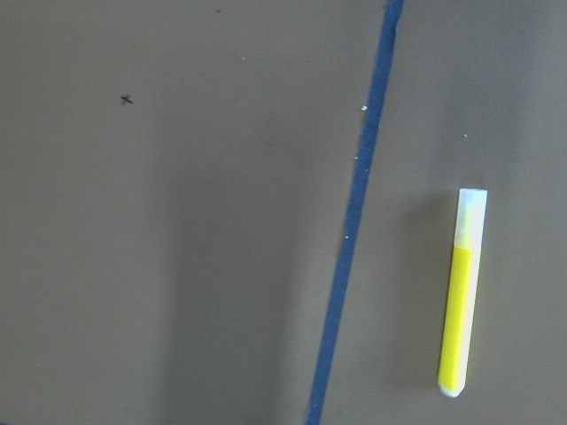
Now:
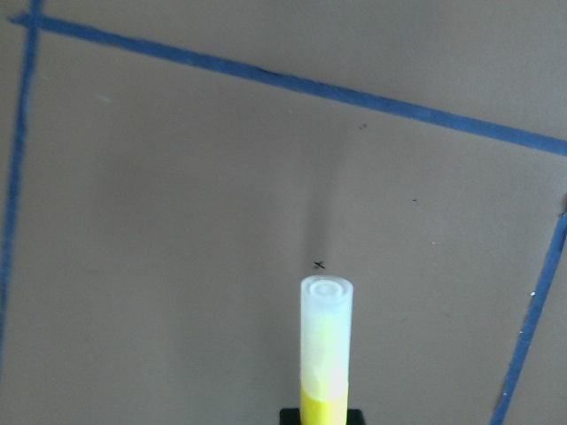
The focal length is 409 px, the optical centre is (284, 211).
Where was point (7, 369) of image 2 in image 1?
out of view
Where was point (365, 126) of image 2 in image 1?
out of view
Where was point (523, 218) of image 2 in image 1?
[341, 15]
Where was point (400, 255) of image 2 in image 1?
[209, 78]
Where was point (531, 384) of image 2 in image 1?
[377, 223]
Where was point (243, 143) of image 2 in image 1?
out of view
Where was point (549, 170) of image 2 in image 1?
out of view
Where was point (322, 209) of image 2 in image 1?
[121, 34]
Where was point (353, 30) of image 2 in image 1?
out of view
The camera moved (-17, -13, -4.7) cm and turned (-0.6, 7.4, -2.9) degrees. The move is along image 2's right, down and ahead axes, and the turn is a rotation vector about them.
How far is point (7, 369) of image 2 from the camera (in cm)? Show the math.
In image 1: out of view, so can't triangulate
Depth ≈ 33.9 cm
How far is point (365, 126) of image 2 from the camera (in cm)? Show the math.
In image 1: out of view, so can't triangulate
Depth ≈ 30.2 cm
